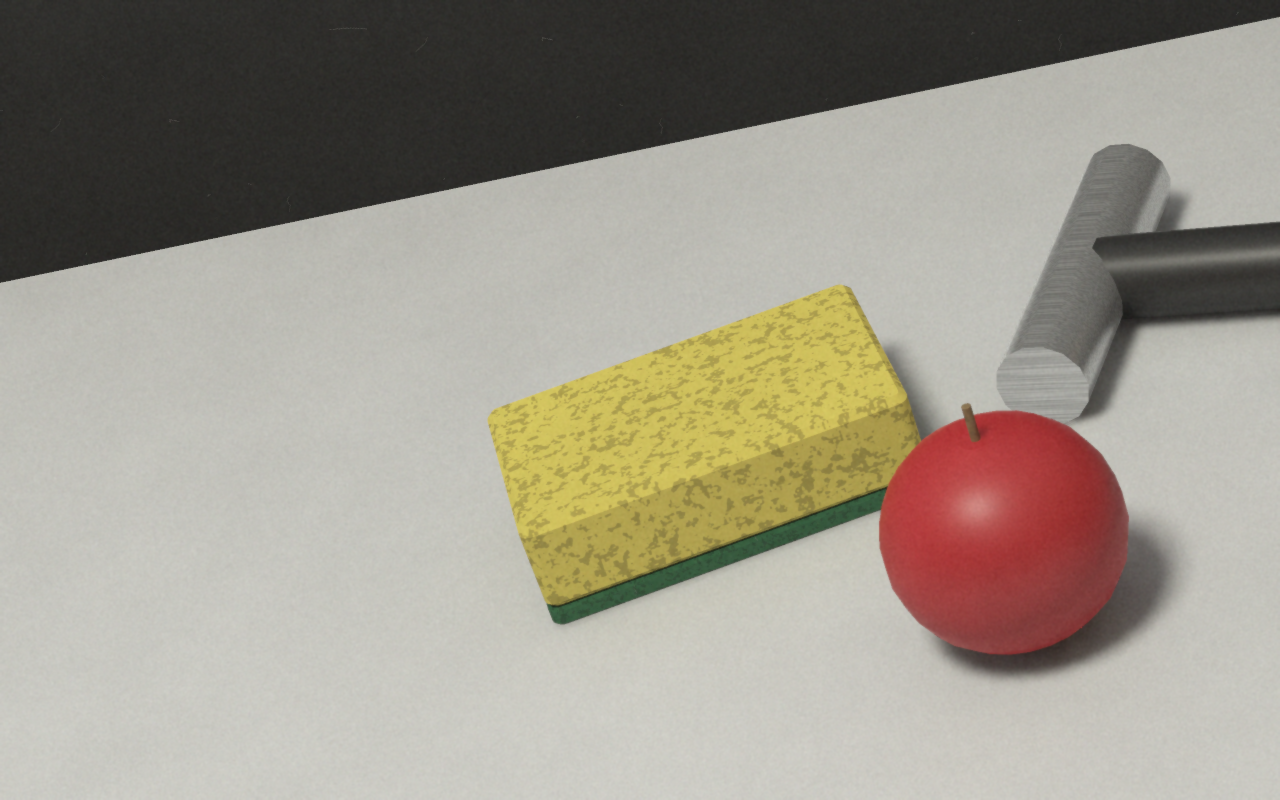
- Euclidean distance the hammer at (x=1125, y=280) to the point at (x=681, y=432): 0.14m
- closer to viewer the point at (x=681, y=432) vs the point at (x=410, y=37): The point at (x=681, y=432)
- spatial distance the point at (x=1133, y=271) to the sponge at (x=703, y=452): 0.14m
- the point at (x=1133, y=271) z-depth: 0.92m
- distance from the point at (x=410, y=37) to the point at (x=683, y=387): 0.45m
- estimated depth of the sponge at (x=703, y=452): 0.88m
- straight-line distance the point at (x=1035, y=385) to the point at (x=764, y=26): 0.43m
